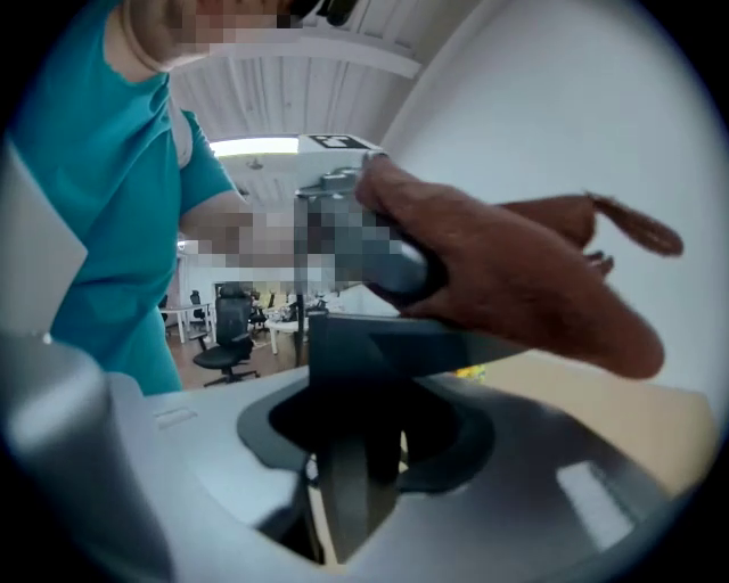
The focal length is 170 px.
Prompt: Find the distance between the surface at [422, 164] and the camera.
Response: 112.1 cm

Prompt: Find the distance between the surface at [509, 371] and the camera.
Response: 46.1 cm

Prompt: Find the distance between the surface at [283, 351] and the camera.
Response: 273.9 cm

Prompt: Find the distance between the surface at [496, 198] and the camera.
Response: 63.9 cm

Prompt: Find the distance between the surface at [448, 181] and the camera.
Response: 91.2 cm

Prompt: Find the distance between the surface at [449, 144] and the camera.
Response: 82.7 cm

